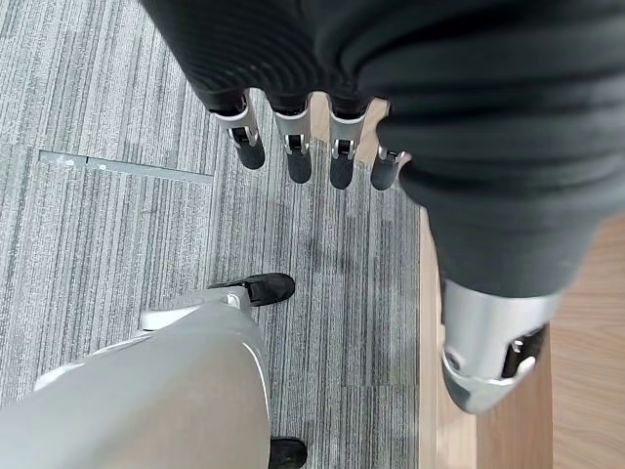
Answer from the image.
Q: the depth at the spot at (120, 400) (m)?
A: 0.110 m, roughly.
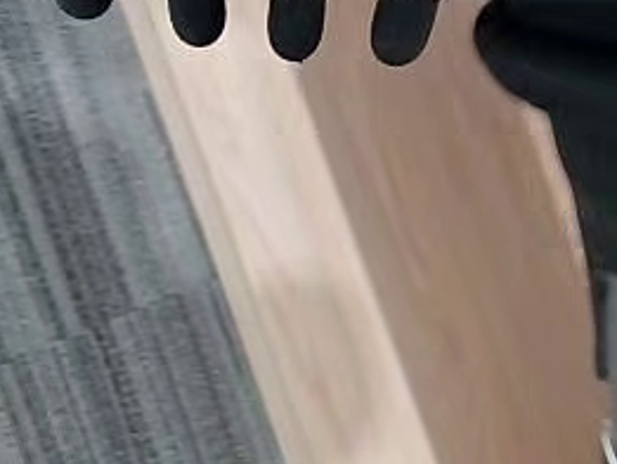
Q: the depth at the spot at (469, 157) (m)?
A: 0.684 m, roughly.
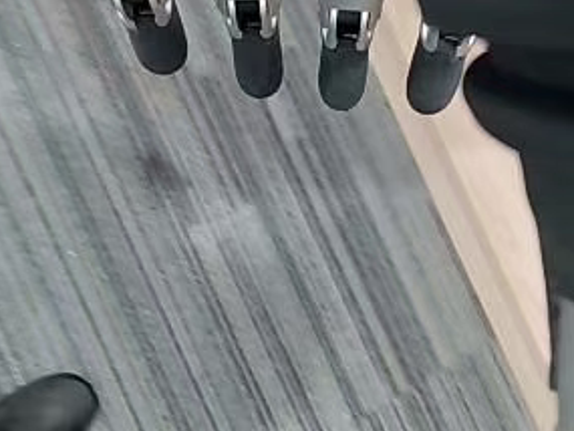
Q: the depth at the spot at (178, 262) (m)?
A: 0.605 m, roughly.
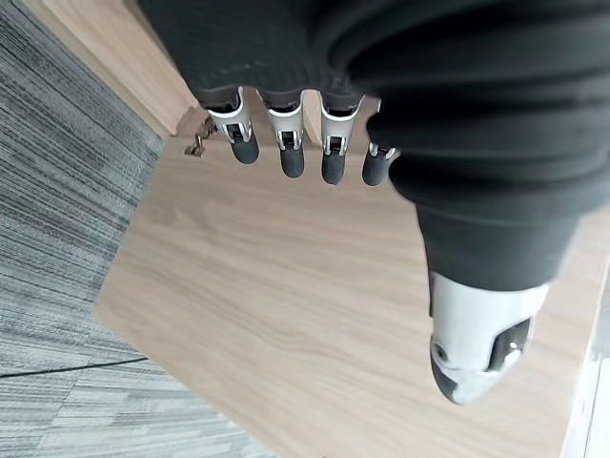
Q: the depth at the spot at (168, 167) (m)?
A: 0.643 m, roughly.
